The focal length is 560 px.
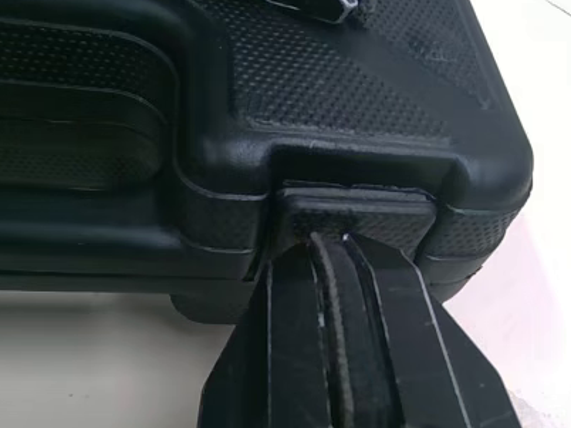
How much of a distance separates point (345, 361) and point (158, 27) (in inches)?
2.57

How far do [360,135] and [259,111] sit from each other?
0.017m

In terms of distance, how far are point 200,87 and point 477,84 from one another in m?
0.053

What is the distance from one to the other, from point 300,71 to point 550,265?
0.117 m

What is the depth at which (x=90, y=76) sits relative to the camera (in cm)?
10.0

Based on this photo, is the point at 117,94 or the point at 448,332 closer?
the point at 448,332

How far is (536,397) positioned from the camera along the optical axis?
138 mm

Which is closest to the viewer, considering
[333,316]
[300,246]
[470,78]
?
[333,316]

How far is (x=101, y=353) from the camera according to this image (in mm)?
122

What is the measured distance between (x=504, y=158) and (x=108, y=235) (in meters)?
0.068

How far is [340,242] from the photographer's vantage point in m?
0.087

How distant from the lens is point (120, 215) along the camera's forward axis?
9.2cm

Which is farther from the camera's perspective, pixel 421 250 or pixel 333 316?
pixel 421 250

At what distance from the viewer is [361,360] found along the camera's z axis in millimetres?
61

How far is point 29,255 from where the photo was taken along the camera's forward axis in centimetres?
9.0

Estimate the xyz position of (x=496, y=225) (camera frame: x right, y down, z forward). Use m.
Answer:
(0.038, 0.002, 0.101)

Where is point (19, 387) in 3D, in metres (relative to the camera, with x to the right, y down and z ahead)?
(-0.057, 0.037, 0.116)

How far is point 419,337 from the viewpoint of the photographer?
0.207 ft

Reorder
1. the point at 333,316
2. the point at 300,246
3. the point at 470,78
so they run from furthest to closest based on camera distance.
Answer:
the point at 470,78 → the point at 300,246 → the point at 333,316

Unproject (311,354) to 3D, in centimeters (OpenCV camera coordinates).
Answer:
(0.3, 1.6, 6.1)

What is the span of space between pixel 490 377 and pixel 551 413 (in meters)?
0.092

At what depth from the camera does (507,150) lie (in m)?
0.097

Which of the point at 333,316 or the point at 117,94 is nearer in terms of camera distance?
the point at 333,316
